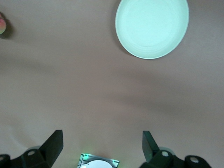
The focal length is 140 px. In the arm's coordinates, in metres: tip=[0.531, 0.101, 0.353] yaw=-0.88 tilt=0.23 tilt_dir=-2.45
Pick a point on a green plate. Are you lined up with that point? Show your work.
Green plate: at (152, 26)
Spot straight below the gripper: (108, 68)
Gap right in the image ≈ 0.145 m
Gap up in the image ≈ 0.139 m
Image right, in the arm's axes = (cos(yaw), sin(yaw)) = (cos(-0.88), sin(-0.88)) = (0.637, -0.771)
Image up, in the arm's axes = (-sin(yaw), cos(yaw)) = (0.771, 0.637)
Move = gap right · image right + gap up · image up = 0.145 · (0.637, -0.771) + 0.139 · (0.771, 0.637) = (0.200, -0.023) m
Goal = tip + move = (0.531, 0.101) + (0.200, -0.023) = (0.731, 0.078) m
Length of the move = √(0.200² + (-0.023)²) = 0.201 m
Lined up (within 0.02 m)? 0.201 ≥ 0.02, so no
